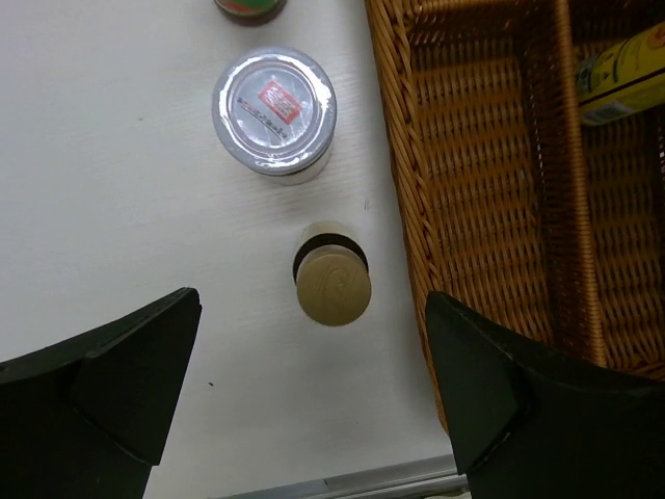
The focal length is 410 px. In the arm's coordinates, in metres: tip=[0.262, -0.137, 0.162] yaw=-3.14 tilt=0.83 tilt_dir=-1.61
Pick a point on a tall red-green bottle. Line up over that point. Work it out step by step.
Tall red-green bottle: pixel (255, 16)
Spot straight below the gripper: (310, 299)
Error right in the picture ≈ -0.036 m
Error up in the picture ≈ 0.168 m
Picture right, in the arm's axes = (cos(yaw), sin(yaw)) = (cos(-3.14), sin(-3.14)) = (-1.000, -0.002)
Picture up, in the arm's axes = (-sin(yaw), cos(yaw)) = (0.002, -1.000)
Move = error right · picture right + error up · picture up = -0.036 · (-1.000, -0.002) + 0.168 · (0.002, -1.000) = (0.036, -0.168) m
Target = tip + move = (0.262, -0.137) + (0.036, -0.168) = (0.298, -0.305) m
Length of the move = √(0.036² + (-0.168)²) = 0.172 m
Lined up already (within 0.02 m)? 0.172 ≥ 0.02, so no
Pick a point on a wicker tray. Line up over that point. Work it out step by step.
Wicker tray: pixel (532, 218)
Spot straight below the gripper: (310, 299)
Error right in the picture ≈ 0.160 m
Error up in the picture ≈ 0.034 m
Picture right, in the arm's axes = (cos(yaw), sin(yaw)) = (cos(-3.14), sin(-3.14)) = (-1.000, -0.002)
Picture up, in the arm's axes = (-sin(yaw), cos(yaw)) = (0.002, -1.000)
Move = error right · picture right + error up · picture up = 0.160 · (-1.000, -0.002) + 0.034 · (0.002, -1.000) = (-0.160, -0.034) m
Target = tip + move = (0.262, -0.137) + (-0.160, -0.034) = (0.102, -0.171) m
Length of the move = √((-0.160)² + (-0.034)²) = 0.164 m
Lined up already (within 0.02 m)? 0.164 ≥ 0.02, so no
